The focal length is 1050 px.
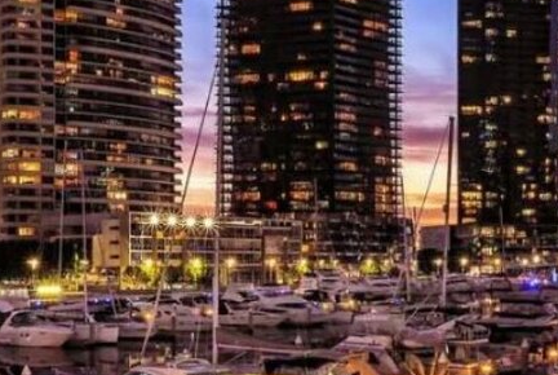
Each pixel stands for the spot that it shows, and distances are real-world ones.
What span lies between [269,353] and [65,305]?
1479 inches

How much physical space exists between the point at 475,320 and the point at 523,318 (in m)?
4.94

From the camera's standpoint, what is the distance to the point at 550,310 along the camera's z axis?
7243cm

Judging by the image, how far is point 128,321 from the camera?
6744 cm

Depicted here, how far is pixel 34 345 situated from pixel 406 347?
20.5 m

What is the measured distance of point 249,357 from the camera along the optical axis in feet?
117

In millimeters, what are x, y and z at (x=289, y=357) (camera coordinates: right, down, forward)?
(344, 5297, 32672)

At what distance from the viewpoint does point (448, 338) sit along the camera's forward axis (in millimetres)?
55658

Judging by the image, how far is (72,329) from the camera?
59.7 m

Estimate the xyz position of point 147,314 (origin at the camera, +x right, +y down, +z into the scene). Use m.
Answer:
(-7.93, 7.71, 63.64)

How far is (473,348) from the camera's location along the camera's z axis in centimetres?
4262

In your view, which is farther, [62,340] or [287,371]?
[62,340]

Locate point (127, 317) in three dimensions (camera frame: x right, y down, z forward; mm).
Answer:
(-10066, 8625, 69758)

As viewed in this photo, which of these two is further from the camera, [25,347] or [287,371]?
[25,347]

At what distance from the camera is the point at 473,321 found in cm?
6471

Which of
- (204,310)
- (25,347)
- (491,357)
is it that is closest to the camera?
(491,357)

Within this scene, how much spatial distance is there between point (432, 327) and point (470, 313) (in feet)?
42.6

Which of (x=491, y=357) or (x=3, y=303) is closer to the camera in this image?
(x=491, y=357)

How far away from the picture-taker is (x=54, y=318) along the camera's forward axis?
64.2 m

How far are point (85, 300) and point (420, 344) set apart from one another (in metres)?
20.8

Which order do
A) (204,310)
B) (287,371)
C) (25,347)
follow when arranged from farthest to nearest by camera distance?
(204,310), (25,347), (287,371)

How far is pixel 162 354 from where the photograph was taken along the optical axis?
55.2 m

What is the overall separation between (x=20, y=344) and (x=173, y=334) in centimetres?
1204
